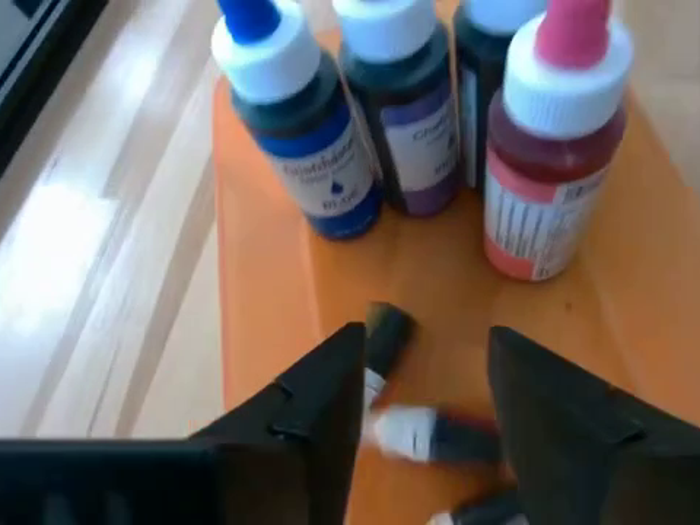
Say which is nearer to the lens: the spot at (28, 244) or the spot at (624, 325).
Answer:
the spot at (624, 325)
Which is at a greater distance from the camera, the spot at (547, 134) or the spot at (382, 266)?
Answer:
the spot at (382, 266)
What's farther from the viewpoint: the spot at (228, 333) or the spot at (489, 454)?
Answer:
the spot at (228, 333)
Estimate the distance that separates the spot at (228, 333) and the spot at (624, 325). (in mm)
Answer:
158 mm
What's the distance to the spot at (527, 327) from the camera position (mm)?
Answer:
172 mm
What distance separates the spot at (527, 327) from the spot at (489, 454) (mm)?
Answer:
49 mm
